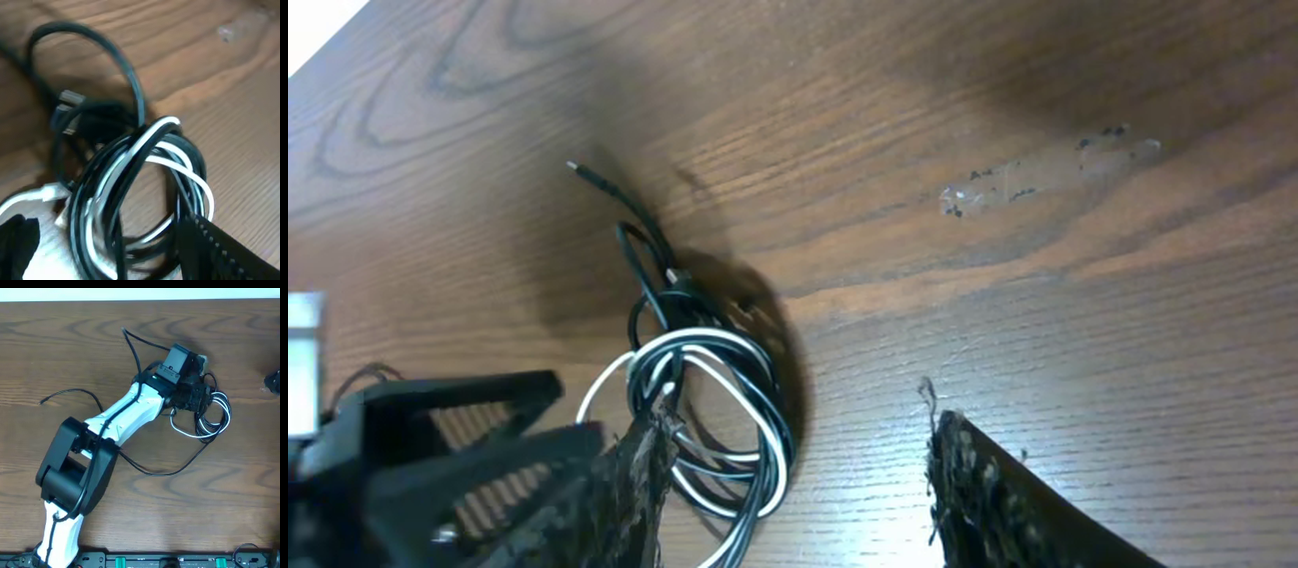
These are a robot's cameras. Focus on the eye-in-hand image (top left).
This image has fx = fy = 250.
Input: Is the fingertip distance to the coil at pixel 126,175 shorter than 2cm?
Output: Nope
